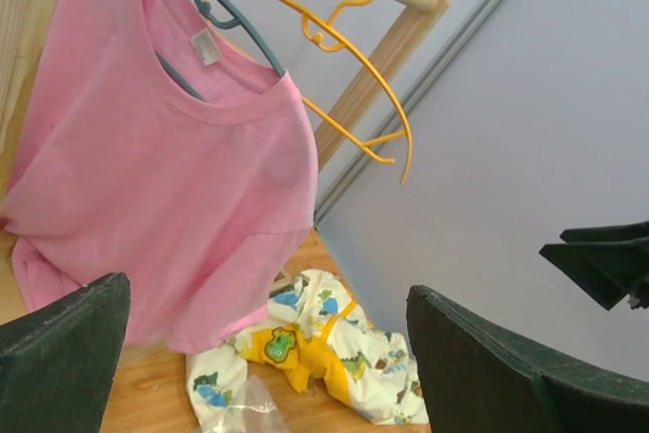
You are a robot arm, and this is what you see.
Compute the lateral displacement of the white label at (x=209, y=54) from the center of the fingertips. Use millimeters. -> Left: 63 mm.
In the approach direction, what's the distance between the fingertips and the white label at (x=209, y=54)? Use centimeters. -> 34.0 cm.
